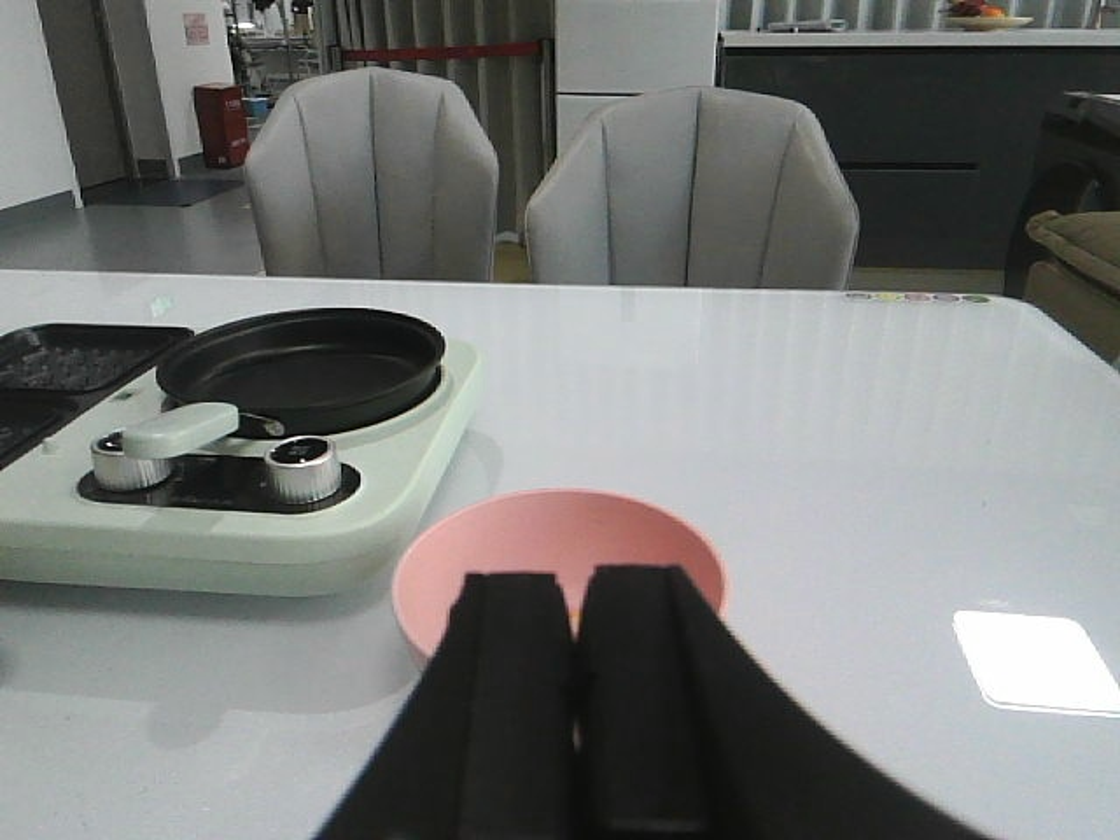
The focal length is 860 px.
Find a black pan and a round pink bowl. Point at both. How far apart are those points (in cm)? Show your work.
Black pan: pixel (305, 371), depth ≈ 54.5 cm
Round pink bowl: pixel (562, 532), depth ≈ 39.1 cm
Offset across the image ≈ 17.9 cm
Depth offset = 54.5 - 39.1 = 15.4 cm
Distance = sqrt(offset across the image^2 + depth offset^2) = sqrt(17.9^2 + 15.4^2) = 23.6 cm
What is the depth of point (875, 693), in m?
0.36
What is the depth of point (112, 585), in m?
0.40
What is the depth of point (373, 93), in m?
1.77
